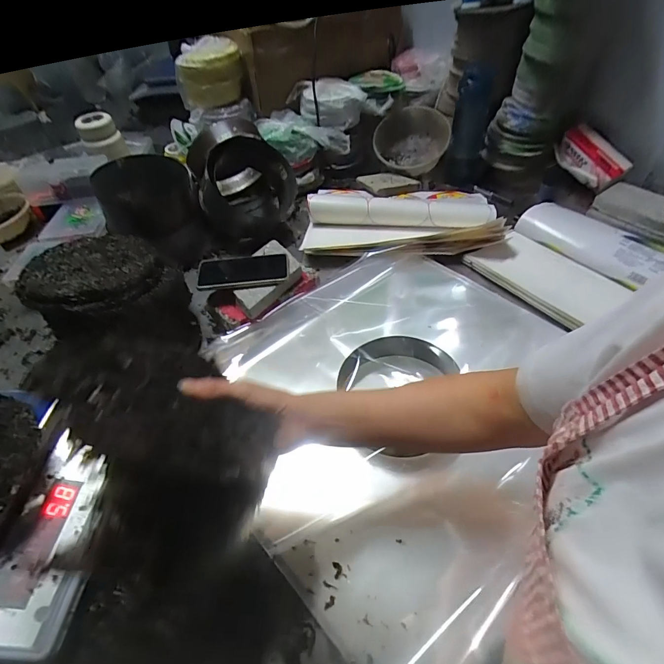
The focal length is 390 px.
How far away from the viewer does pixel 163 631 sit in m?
0.425

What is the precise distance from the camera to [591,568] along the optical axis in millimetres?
229

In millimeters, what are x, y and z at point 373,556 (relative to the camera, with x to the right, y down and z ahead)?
(49, 267, 466)

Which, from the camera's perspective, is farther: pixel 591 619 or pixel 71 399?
pixel 71 399

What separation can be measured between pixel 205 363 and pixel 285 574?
0.274 m

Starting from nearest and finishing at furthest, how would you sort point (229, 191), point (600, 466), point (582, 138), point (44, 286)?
point (600, 466) < point (44, 286) < point (582, 138) < point (229, 191)

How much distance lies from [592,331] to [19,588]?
61.2 cm

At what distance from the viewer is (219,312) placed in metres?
0.706

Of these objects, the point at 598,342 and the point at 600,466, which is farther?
the point at 598,342

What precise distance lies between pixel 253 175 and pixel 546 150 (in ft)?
2.340

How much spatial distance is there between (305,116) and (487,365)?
0.801 meters

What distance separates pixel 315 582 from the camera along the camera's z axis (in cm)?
45.4

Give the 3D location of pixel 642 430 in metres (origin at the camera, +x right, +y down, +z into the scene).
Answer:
(0.183, 0.058, 0.231)

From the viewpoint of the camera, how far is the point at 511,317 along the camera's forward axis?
71.6 cm

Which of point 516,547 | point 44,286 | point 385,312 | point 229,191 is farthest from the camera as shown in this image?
point 229,191

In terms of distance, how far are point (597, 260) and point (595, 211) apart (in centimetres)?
16.1

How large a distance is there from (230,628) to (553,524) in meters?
0.368

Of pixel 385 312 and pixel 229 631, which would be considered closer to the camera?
pixel 229 631

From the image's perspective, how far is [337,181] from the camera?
1091mm

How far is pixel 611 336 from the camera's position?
0.912 ft

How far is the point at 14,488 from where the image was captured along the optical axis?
0.432 m

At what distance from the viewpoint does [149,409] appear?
0.290 metres

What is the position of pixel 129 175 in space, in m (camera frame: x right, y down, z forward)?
(-0.456, -0.352, 0.881)
